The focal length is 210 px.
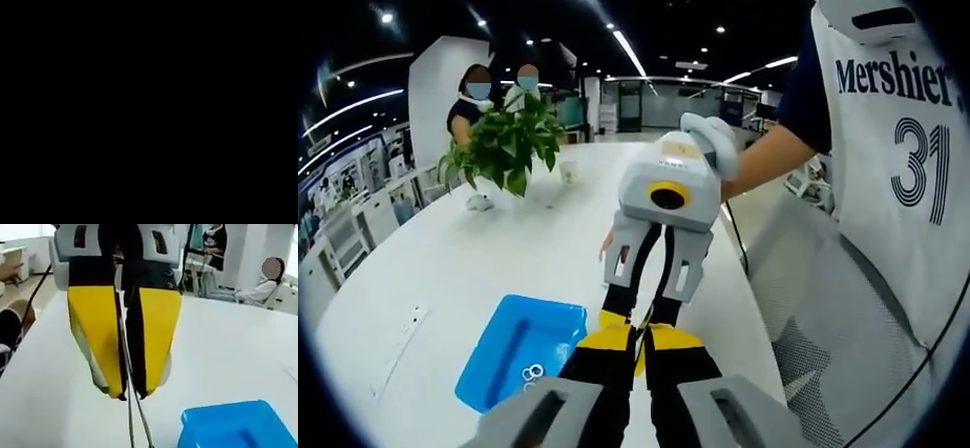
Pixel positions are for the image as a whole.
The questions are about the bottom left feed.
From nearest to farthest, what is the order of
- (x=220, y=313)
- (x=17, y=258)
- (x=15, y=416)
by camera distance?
1. (x=15, y=416)
2. (x=220, y=313)
3. (x=17, y=258)

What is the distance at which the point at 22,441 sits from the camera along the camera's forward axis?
0.188 metres

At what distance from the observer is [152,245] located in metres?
0.118

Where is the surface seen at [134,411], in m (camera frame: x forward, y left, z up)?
(0.265, 0.018, -0.098)

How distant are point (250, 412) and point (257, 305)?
190.3cm

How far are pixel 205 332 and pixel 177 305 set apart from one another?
0.455m

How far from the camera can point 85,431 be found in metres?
0.223

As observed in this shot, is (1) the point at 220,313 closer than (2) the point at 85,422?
No

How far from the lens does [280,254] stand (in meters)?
3.447

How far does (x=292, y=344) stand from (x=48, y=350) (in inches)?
26.44

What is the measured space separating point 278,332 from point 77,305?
73.7 centimetres

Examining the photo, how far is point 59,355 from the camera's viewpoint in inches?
13.83

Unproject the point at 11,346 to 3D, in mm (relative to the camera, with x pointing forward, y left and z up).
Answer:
(731, 555, -27)

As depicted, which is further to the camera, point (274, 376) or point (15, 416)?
point (274, 376)

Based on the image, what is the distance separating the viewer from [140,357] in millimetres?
88

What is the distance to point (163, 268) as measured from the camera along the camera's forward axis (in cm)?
11.0

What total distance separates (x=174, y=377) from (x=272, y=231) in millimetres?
4220

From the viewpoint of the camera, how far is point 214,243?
2.504 metres

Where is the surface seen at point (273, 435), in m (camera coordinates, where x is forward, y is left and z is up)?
(0.202, -0.150, -0.115)

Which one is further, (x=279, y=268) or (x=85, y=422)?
(x=279, y=268)

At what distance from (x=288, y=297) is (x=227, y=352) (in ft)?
9.951

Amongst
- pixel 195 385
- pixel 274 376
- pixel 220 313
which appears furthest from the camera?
pixel 220 313

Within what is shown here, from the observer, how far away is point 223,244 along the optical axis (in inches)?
98.69
